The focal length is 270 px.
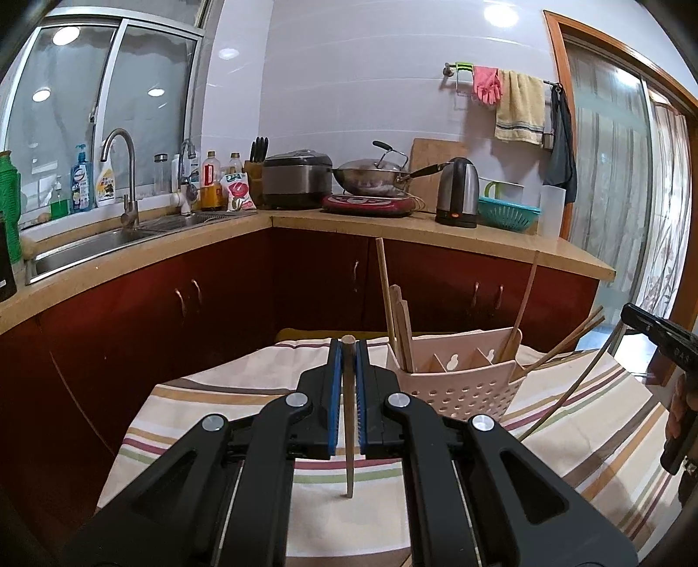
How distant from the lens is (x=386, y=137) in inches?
45.77

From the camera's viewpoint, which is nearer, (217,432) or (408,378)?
(217,432)

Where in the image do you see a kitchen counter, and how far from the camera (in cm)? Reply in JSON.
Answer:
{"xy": [393, 224], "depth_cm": 75.9}

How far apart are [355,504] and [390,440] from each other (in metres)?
0.253

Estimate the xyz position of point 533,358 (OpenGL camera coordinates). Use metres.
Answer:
(0.423, -0.176, -0.494)

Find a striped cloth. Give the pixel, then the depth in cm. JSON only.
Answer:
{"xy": [211, 397], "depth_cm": 35.2}

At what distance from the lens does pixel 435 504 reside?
39mm

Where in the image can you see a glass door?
(620, 175)

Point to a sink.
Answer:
[87,249]

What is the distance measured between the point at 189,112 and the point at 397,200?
46.76 inches

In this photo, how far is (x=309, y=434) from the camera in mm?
63

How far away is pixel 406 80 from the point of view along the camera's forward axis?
1.020 meters

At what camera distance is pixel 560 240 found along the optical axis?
33.07 inches

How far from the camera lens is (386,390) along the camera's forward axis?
83 mm

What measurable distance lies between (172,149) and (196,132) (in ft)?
0.521

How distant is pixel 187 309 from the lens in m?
0.601

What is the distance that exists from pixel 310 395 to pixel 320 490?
0.251 metres

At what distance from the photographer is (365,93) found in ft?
3.660

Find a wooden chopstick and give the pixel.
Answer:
(349, 436)

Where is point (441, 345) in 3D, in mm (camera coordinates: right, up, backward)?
(107, -73, -292)

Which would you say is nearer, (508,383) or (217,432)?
(217,432)

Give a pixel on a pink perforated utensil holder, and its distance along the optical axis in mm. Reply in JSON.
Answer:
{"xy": [458, 384], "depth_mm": 239}

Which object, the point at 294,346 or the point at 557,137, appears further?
the point at 557,137
